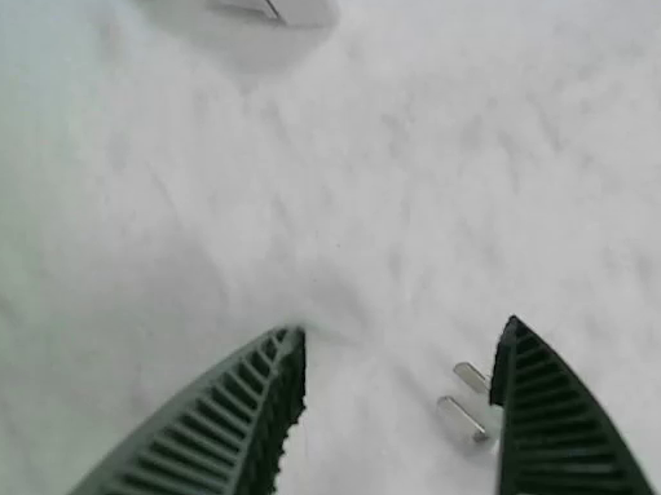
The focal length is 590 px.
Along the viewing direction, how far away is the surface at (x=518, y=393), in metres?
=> 0.104m
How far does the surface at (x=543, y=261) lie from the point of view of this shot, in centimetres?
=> 16.7cm
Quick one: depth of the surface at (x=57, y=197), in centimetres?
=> 17.0cm
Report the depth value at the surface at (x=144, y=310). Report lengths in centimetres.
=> 16.8cm
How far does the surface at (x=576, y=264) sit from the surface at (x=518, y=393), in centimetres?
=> 7.6cm
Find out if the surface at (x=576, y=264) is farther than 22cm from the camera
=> no
